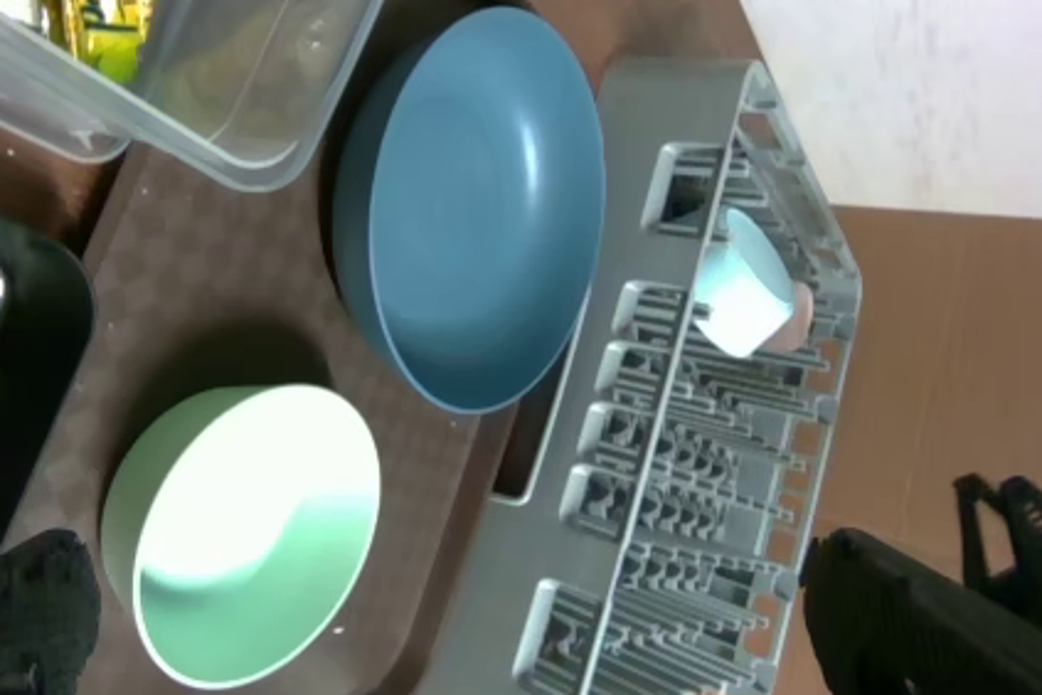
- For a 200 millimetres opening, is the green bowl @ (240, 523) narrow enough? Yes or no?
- yes
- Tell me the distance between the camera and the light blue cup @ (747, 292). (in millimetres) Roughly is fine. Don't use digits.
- five hundred fifty-six millimetres
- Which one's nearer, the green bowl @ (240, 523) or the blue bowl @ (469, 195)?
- the green bowl
